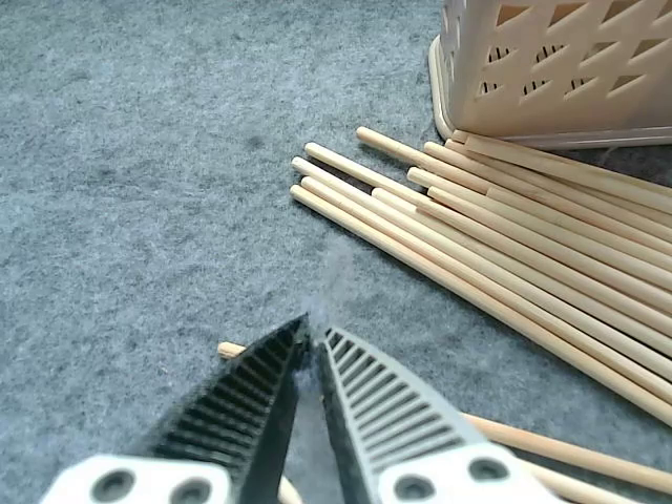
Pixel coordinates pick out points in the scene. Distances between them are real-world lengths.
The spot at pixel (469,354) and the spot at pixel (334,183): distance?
8.5 cm
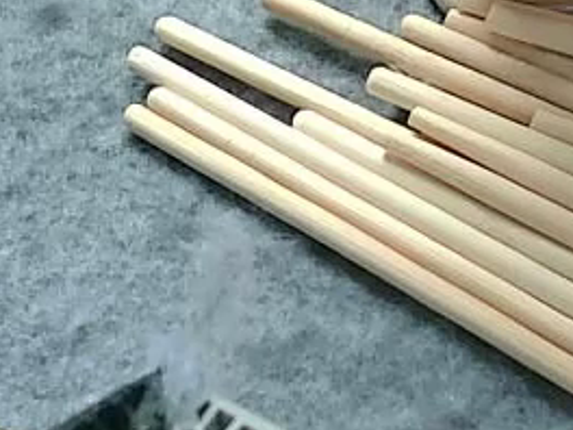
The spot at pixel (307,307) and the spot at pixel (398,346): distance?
1.8 cm
